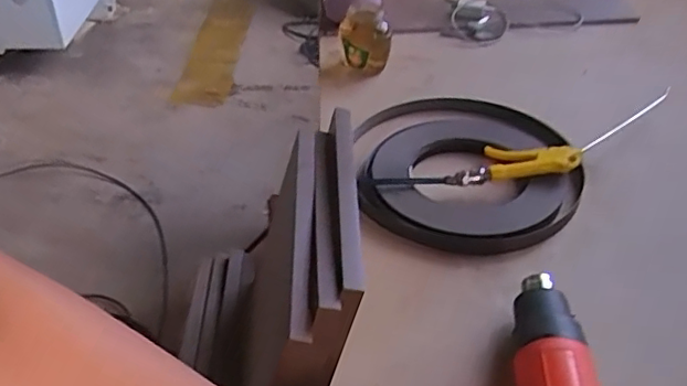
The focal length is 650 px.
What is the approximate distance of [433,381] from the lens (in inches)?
25.33

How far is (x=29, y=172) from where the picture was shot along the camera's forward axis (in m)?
2.281

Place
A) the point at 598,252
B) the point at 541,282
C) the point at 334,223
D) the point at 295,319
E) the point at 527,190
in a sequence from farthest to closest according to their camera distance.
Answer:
the point at 527,190 > the point at 598,252 > the point at 541,282 > the point at 334,223 > the point at 295,319

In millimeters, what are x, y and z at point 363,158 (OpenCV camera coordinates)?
(28, -47, 882)

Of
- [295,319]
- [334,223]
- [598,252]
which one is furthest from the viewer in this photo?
[598,252]

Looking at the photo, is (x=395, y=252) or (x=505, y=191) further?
(x=505, y=191)

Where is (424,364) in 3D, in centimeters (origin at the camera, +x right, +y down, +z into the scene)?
(8.2, 17.3, 65.2)

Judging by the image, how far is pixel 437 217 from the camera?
80.2 centimetres

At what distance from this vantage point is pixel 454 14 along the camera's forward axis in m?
1.326

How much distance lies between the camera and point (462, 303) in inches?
27.66

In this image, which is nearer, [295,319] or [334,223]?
[295,319]

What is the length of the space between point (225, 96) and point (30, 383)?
2.442m

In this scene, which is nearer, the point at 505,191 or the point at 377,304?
the point at 377,304

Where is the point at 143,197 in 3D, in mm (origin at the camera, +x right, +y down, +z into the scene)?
(-667, 17, 2154)

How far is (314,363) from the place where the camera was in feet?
1.744

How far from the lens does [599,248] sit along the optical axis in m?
0.765

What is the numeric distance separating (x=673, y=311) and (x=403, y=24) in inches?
33.77

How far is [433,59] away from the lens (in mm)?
1257

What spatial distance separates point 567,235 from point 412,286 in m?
0.211

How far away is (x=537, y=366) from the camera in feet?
1.885

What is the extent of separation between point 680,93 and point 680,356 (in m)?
0.531

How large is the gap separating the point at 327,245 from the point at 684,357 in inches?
15.78

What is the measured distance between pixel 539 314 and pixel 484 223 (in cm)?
16.9
